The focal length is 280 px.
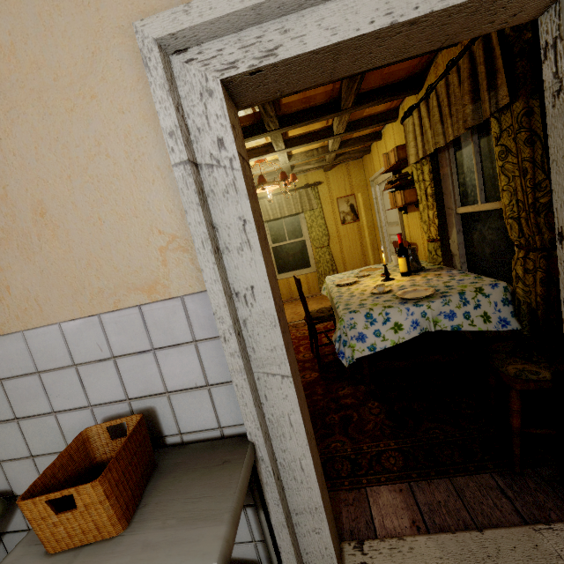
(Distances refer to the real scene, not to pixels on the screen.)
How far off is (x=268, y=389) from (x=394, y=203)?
12.4ft

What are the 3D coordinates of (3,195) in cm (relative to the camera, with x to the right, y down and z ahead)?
(-103, -32, 104)

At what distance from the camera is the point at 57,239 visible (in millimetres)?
1052

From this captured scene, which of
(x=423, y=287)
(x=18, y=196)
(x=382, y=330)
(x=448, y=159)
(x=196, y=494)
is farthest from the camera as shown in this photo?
(x=448, y=159)

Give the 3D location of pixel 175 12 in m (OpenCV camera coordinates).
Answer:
(-0.31, -0.79, 0.83)

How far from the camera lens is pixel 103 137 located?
97 centimetres

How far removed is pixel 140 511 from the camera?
866 millimetres

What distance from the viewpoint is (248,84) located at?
0.97 metres

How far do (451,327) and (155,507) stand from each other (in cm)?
210

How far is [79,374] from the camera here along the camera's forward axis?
1146 millimetres

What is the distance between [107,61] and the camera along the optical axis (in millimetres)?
925

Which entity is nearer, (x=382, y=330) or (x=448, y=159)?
(x=382, y=330)

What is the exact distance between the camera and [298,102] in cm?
299

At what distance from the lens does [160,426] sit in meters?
1.16

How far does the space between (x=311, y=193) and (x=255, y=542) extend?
6158 mm

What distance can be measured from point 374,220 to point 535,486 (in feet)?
18.6

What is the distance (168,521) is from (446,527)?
1.41 meters

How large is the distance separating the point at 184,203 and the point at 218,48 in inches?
19.4

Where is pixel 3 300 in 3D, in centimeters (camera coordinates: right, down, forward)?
(-110, 7, 112)

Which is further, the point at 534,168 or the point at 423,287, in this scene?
the point at 423,287

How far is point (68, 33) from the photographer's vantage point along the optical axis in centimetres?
92

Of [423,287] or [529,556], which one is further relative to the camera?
[423,287]

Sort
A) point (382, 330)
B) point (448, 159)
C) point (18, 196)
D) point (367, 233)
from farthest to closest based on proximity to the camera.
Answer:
point (367, 233) > point (448, 159) > point (382, 330) > point (18, 196)
